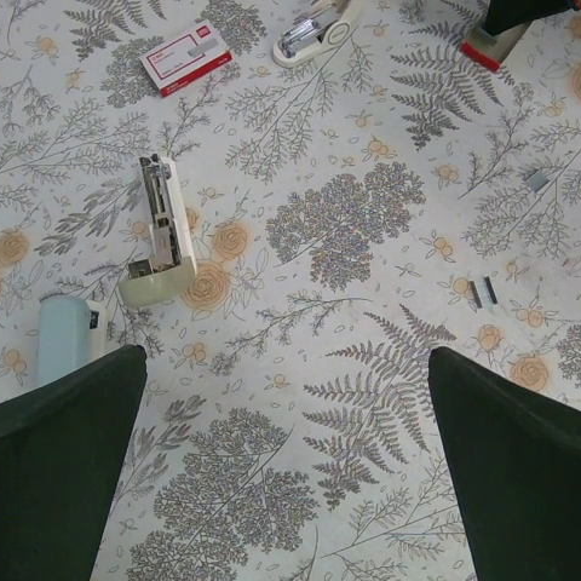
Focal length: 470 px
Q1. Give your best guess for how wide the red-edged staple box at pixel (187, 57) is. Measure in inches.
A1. I'd say 1.5in.

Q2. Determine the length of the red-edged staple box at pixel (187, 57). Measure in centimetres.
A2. I'd say 6.7cm.

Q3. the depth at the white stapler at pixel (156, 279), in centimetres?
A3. Looks like 25.2cm.

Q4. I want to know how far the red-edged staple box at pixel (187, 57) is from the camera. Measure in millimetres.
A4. The depth is 389mm.

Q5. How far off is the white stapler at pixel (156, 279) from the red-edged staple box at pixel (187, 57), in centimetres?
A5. Just about 23.5cm.

